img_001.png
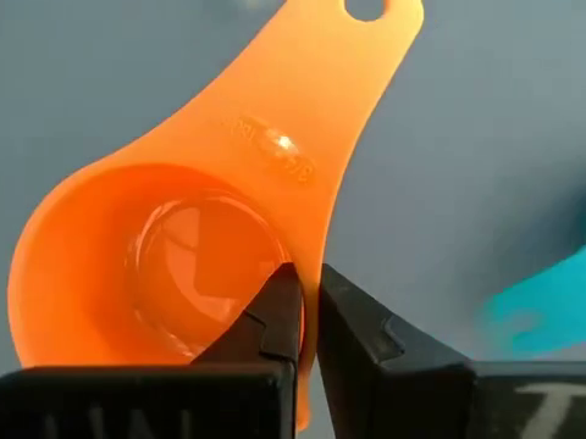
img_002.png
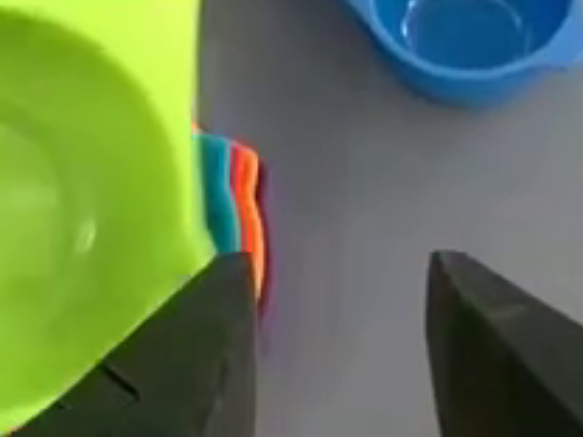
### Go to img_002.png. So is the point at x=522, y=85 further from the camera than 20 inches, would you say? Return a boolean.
false

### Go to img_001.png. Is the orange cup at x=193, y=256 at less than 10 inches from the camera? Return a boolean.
true

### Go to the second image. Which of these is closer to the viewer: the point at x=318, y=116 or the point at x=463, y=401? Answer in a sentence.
Checking the point at x=318, y=116 against the point at x=463, y=401, the one with less depth is the point at x=463, y=401.

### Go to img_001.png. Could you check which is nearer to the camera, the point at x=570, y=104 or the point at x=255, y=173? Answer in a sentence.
When the point at x=570, y=104 and the point at x=255, y=173 are compared by distance to the camera, the closer is the point at x=255, y=173.

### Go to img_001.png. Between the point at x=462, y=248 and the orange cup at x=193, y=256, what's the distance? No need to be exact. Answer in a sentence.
The segment joining the point at x=462, y=248 and the orange cup at x=193, y=256 has a length of 5 inches.

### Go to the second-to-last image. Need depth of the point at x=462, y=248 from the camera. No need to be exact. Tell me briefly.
The point at x=462, y=248 sits 8 inches from the camera.

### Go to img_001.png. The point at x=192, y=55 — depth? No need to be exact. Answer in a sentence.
The image puts the point at x=192, y=55 at a depth of 8 inches.

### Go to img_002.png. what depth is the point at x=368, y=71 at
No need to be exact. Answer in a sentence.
From where the picture was taken, the point at x=368, y=71 is about 11 inches away.

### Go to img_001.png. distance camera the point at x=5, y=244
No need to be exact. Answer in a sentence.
The point at x=5, y=244 appears at a camera distance of 8 inches.

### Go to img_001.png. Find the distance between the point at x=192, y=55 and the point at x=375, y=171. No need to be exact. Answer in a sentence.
The distance from the point at x=192, y=55 to the point at x=375, y=171 is 4 inches.

